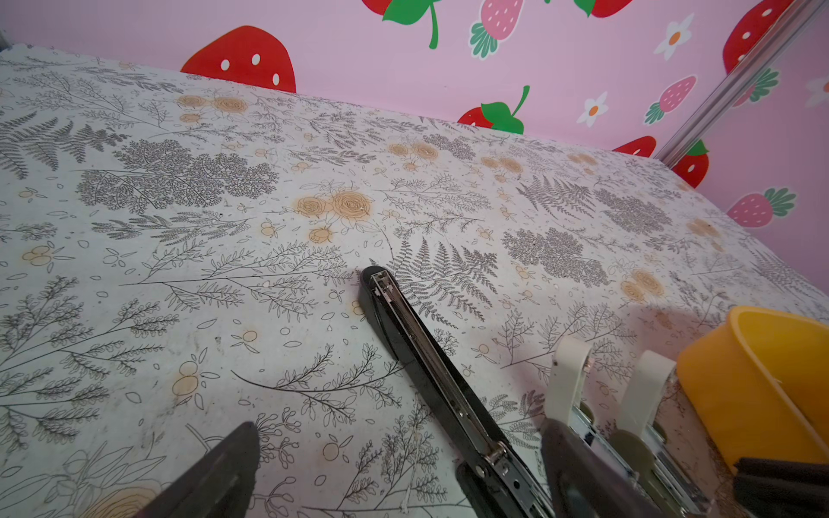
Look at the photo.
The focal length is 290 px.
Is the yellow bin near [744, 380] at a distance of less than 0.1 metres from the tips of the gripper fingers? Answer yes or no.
no
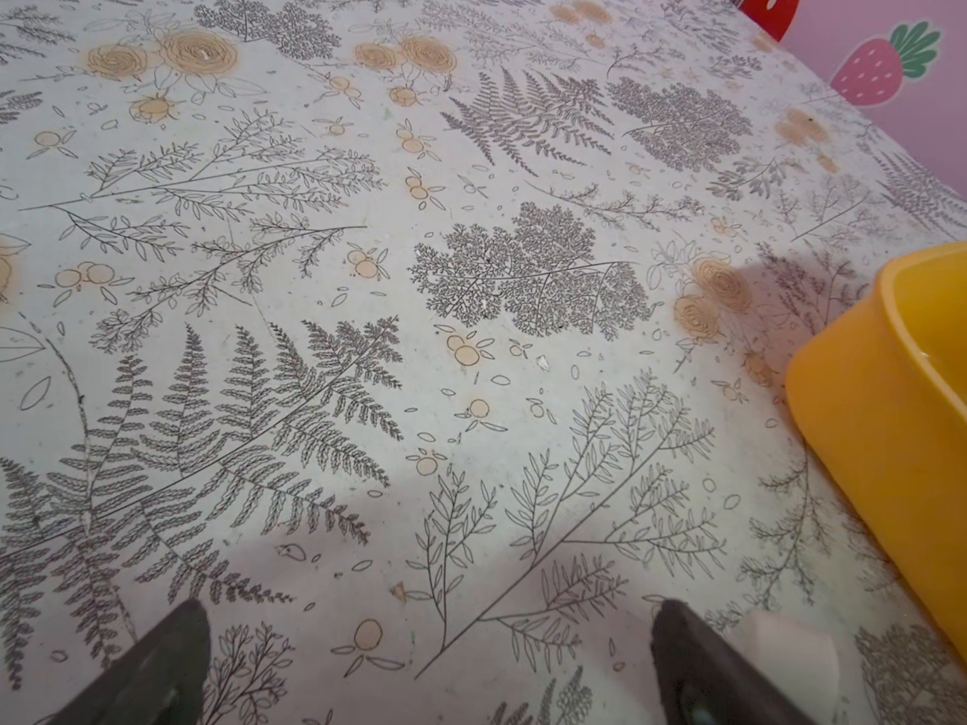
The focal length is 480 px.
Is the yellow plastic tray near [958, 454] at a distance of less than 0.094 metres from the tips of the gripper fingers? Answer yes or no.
no
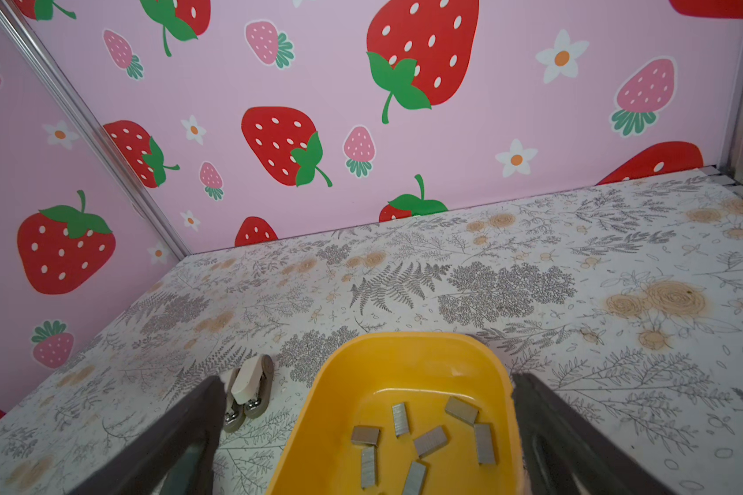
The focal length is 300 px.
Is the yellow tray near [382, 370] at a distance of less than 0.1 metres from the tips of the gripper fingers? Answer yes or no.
no
